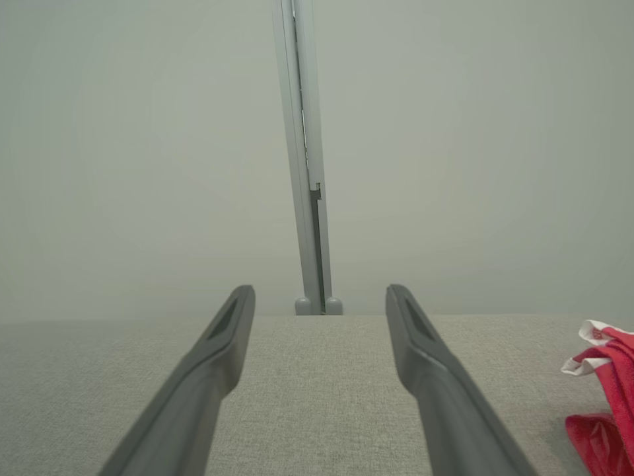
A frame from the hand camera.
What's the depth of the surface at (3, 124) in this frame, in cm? 73.3 cm
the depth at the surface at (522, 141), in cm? 60.1 cm
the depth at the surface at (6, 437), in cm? 24.8 cm
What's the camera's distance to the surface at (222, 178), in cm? 70.7 cm
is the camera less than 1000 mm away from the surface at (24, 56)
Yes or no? Yes
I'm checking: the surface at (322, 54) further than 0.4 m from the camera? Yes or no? Yes
